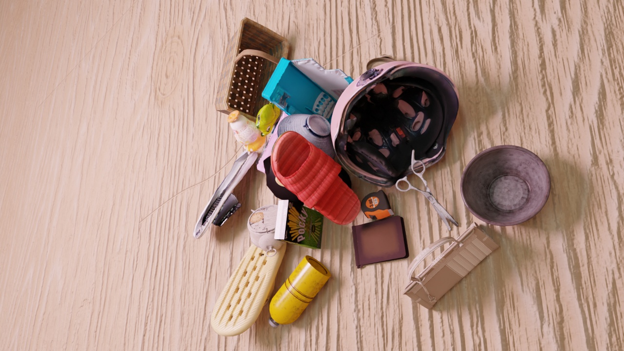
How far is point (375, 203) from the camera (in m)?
0.916
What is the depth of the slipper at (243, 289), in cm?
102.2
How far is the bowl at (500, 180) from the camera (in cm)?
80.2
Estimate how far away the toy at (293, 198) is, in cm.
97.9
